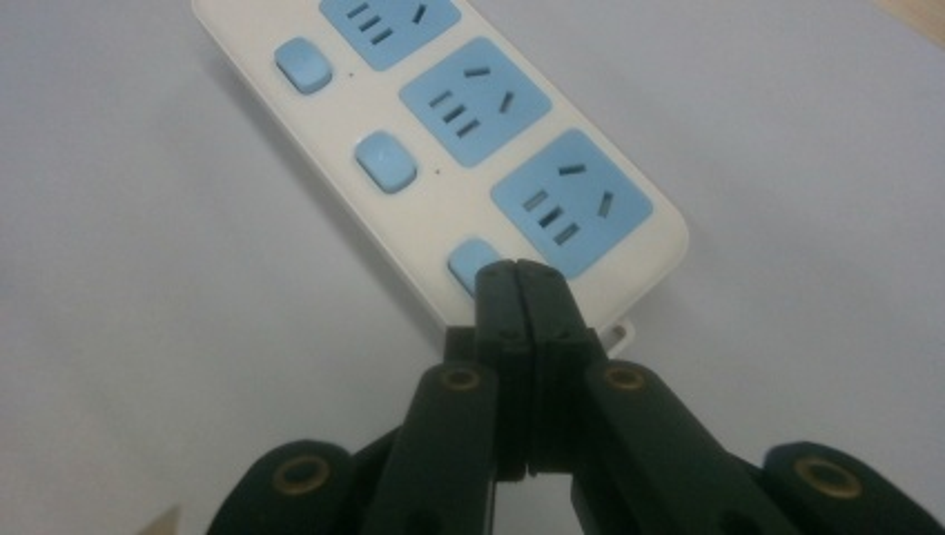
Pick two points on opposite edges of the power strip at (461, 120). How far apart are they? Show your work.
Physical size ≈ 7.0 cm
Endpoints: (361, 221), (523, 59)
Apparent size = sqrt((523 - 361)^2 + (221 - 59)^2) = 229 px
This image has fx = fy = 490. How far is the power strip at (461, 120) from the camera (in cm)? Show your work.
Distance = focal length * physical size / apparent size = 490 * 7.0 / 229 = 15.0 cm
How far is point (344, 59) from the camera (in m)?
0.148
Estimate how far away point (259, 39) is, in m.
0.150
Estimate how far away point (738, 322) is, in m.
0.157
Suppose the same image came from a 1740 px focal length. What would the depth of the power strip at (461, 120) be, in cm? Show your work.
Distance = focal length * physical size / apparent size = 1740 * 7.0 / 229 = 53.2 cm
